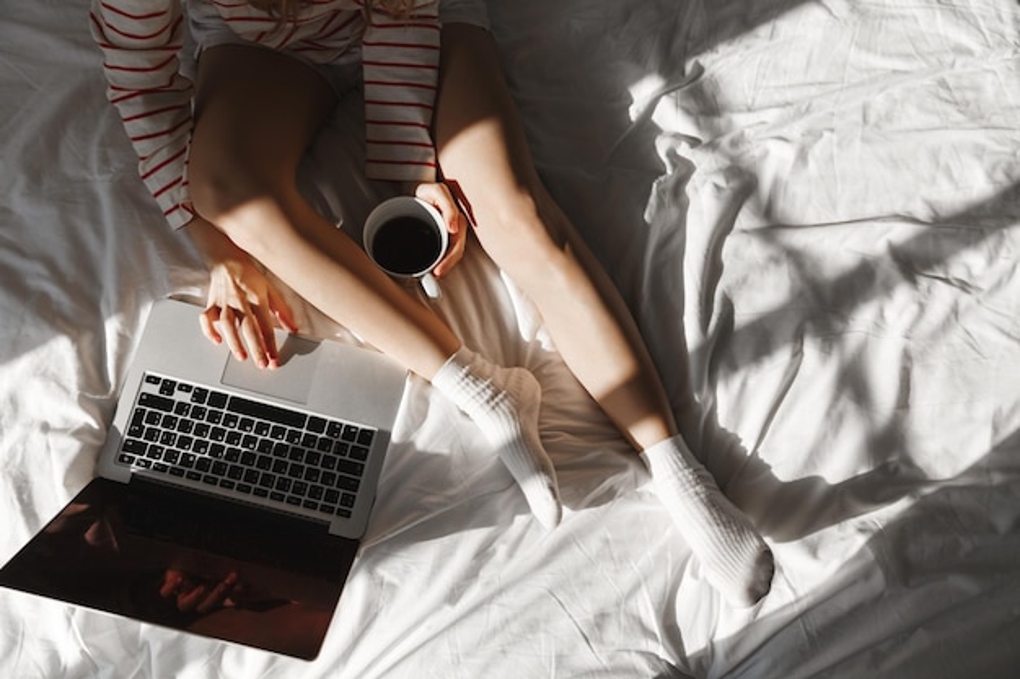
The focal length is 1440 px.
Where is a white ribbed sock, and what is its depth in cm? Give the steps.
Location: (505, 424)
Opposite edges: (461, 349), (561, 515)
Size in the image = sqrt((561 - 461)^2 + (515 - 349)^2) = 194 px
True size: about 21.4 cm
Distance from the camera = focal length * true size / size in the image = 1440 * 21.4 / 194 = 158.8 cm
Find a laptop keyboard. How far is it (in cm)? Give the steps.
Location: (245, 448)
Opposite edges: (131, 419), (359, 474)
Size in the image = sqrt((359 - 131)^2 + (474 - 419)^2) = 235 px
True size: about 26.1 cm
Distance from the camera = focal length * true size / size in the image = 1440 * 26.1 / 235 = 159.9 cm
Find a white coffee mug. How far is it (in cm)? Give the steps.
Location: (408, 240)
Opposite edges: (383, 201), (439, 295)
Size in the image = sqrt((439 - 383)^2 + (295 - 201)^2) = 109 px
True size: about 12.4 cm
Distance from the camera = focal length * true size / size in the image = 1440 * 12.4 / 109 = 163.8 cm
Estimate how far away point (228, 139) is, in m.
1.617
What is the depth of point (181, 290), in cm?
166.9
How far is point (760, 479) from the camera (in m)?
1.600
